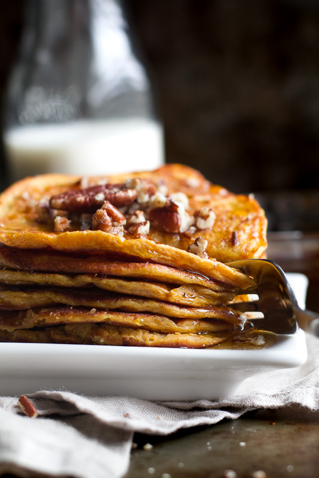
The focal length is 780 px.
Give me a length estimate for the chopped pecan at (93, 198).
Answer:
My estimate is 0.032 meters.
